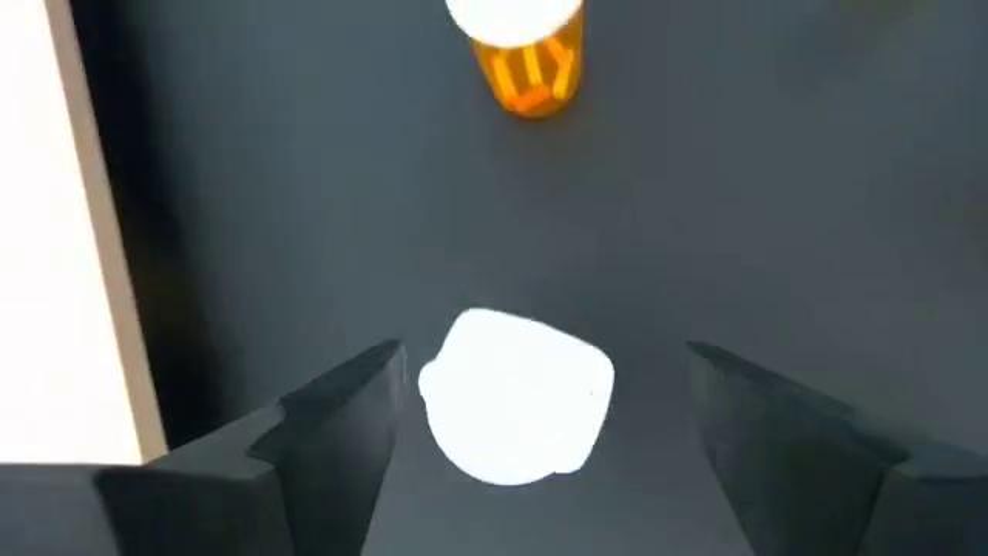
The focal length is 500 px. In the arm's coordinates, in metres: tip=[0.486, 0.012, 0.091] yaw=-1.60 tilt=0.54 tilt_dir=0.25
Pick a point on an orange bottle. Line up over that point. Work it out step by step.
Orange bottle: pixel (522, 31)
Going straight down, the gripper lands at: (548, 370)
Gap right in the image ≈ -0.007 m
Gap up in the image ≈ 0.100 m
Image right, in the arm's axes = (cos(yaw), sin(yaw)) = (cos(-1.60), sin(-1.60)) = (-0.029, -1.000)
Image up, in the arm's axes = (-sin(yaw), cos(yaw)) = (1.000, -0.029)
Move = gap right × image right + gap up × image up = -0.007 × (-0.029, -1.000) + 0.100 × (1.000, -0.029) = (0.100, 0.004) m
Target = tip + move = (0.486, 0.012) + (0.100, 0.004) = (0.586, 0.016) m
Length of the move = √(0.100² + 0.004²) = 0.100 m
Lined up before the move (within 0.02 m)? 0.100 ≥ 0.02, so no
